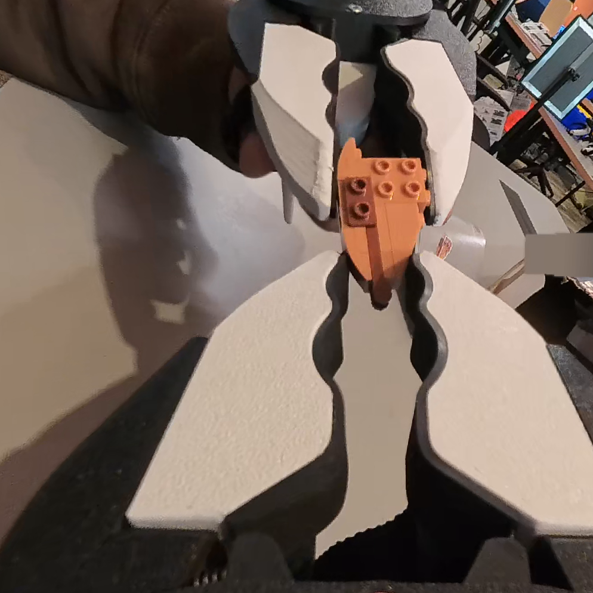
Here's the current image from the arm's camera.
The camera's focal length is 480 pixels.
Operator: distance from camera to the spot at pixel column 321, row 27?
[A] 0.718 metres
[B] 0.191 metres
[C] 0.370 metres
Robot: [B] 0.191 metres
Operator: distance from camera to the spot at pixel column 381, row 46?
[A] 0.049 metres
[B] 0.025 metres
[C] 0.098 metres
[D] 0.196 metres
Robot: [D] 0.196 metres
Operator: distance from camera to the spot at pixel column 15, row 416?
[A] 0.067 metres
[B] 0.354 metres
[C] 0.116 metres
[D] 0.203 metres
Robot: [D] 0.203 metres
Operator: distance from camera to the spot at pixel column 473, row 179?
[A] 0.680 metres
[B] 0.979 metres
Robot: [A] 0.680 metres
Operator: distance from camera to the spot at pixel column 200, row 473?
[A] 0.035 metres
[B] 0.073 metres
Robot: [B] 0.073 metres
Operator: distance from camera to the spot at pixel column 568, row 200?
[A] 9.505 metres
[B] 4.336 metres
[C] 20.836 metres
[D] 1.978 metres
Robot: [B] 4.336 metres
